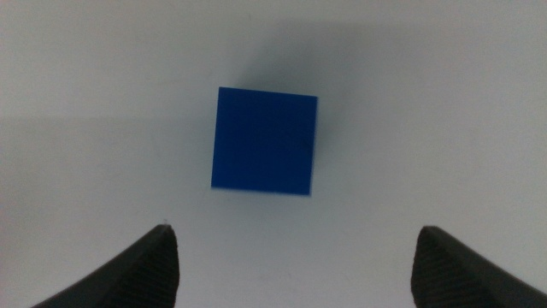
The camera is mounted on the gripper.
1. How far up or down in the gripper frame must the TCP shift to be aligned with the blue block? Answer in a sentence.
Jog 14mm up.
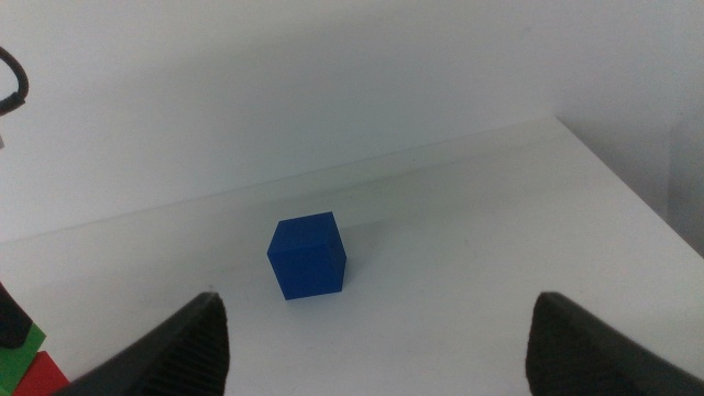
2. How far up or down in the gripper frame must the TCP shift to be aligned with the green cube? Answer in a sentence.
Jog 139mm down.
